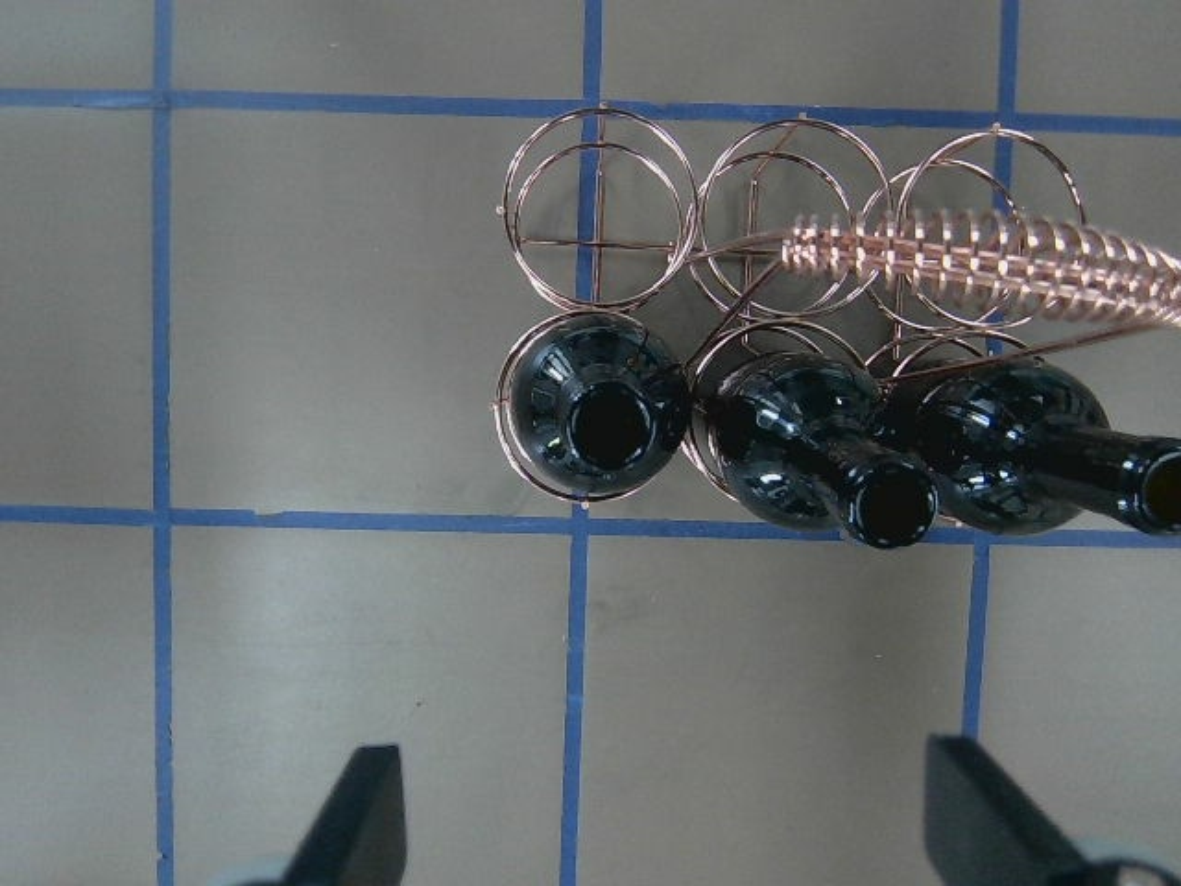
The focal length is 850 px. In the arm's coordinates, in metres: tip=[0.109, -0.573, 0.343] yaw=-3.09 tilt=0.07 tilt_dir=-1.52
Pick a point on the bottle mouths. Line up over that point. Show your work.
Bottle mouths: pixel (613, 425)
Going straight down, the gripper lands at: (618, 530)
Offset right in the image ~ -0.006 m
Offset up in the image ~ 0.062 m
Image right, in the arm's axes = (cos(yaw), sin(yaw)) = (cos(-3.09), sin(-3.09)) = (-0.999, -0.052)
Image up, in the arm's axes = (-sin(yaw), cos(yaw)) = (0.052, -0.999)
Move = offset right * image right + offset up * image up = -0.006 * (-0.999, -0.052) + 0.062 * (0.052, -0.999) = (0.009, -0.062) m
New position = tip + move = (0.109, -0.573) + (0.009, -0.062) = (0.118, -0.635) m
Length of the move = sqrt(0.009**2 + (-0.062)**2) = 0.063 m
Lined up already (within 0.02 m)? 0.063 >= 0.02, so no
